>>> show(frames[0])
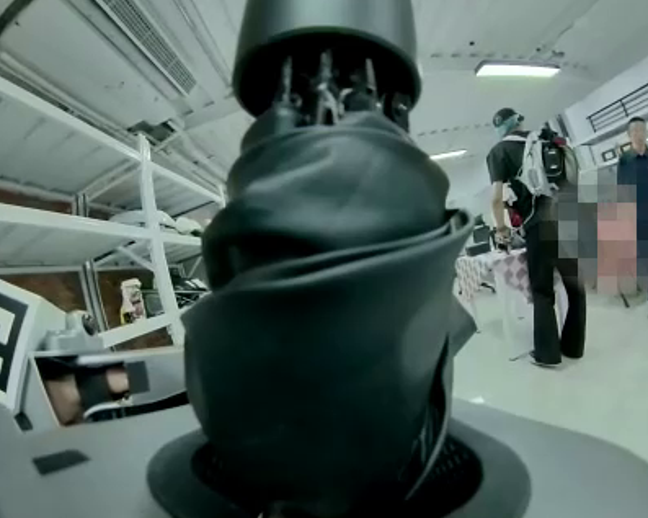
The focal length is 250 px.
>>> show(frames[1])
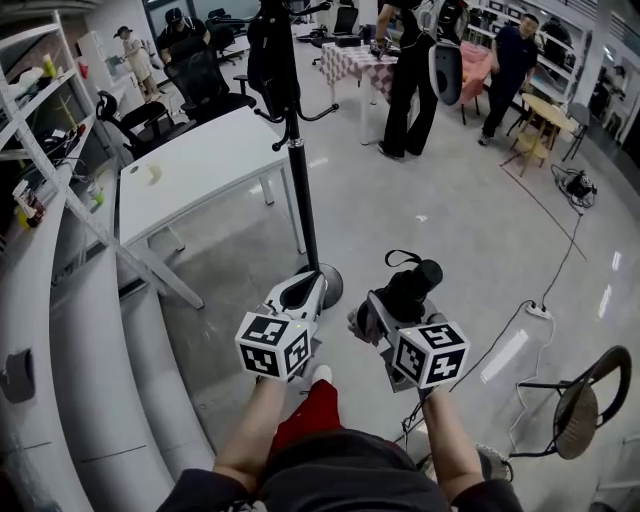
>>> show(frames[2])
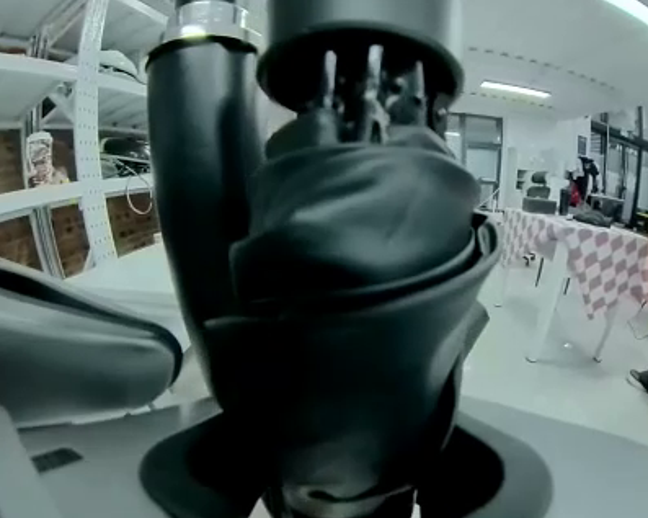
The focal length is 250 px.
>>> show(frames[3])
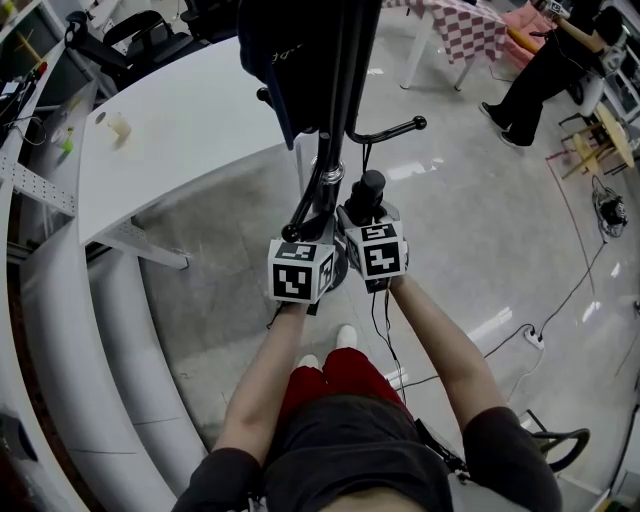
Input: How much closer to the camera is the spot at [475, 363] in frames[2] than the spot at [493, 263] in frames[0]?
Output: 0.30 meters
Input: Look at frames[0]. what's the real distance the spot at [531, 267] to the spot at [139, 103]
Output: about 2.98 meters
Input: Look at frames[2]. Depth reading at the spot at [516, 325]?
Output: about 1.43 meters
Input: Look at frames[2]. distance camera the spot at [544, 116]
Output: about 3.36 meters
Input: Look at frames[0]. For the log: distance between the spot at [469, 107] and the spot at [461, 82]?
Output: about 0.79 meters
